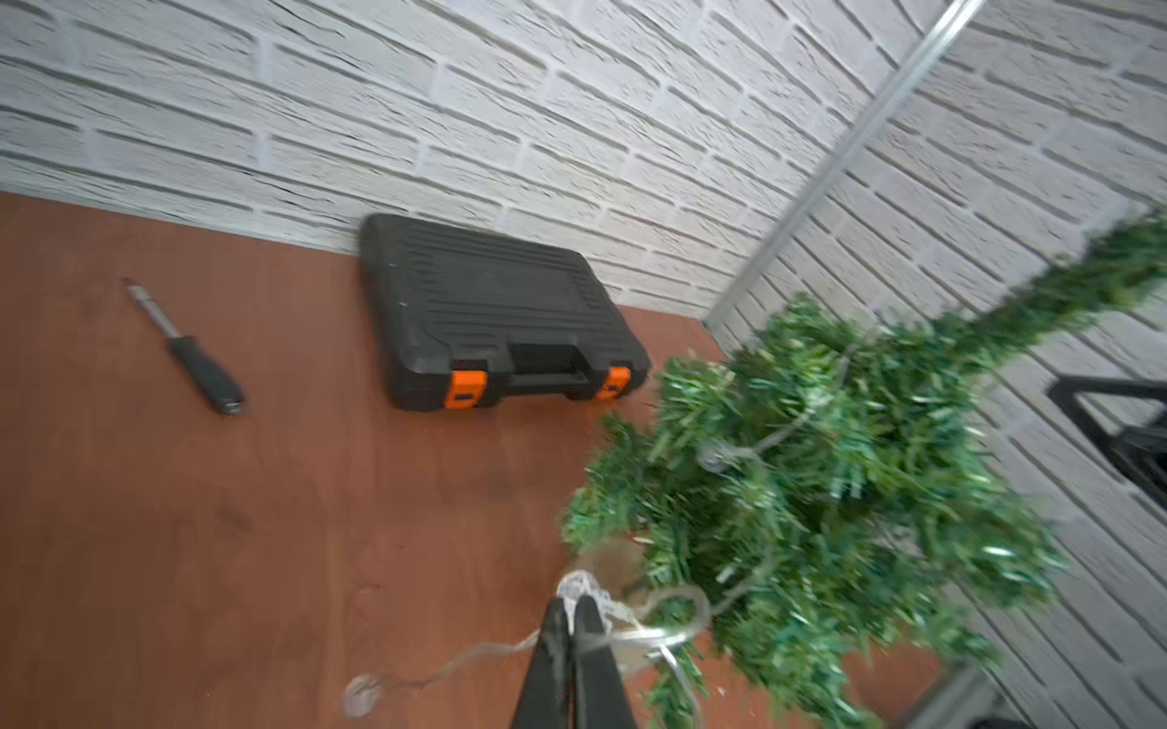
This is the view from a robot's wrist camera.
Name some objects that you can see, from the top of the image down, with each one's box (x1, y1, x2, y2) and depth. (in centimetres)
1. green tinsel garland: [563, 213, 1167, 727]; 19.6 cm
2. black tool case: [359, 214, 650, 411]; 46.0 cm
3. black screwdriver: [123, 279, 244, 416]; 35.5 cm

